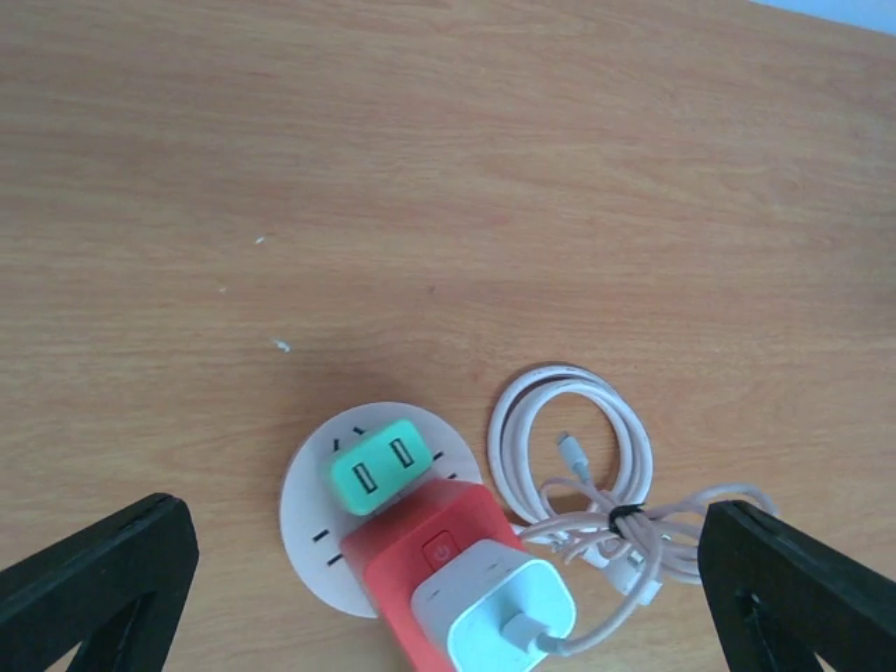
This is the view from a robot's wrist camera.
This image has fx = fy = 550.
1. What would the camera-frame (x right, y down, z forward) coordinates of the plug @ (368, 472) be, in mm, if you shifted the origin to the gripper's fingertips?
-31, 23, 125
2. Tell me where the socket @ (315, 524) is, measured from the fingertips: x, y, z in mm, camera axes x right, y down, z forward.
-59, 55, 156
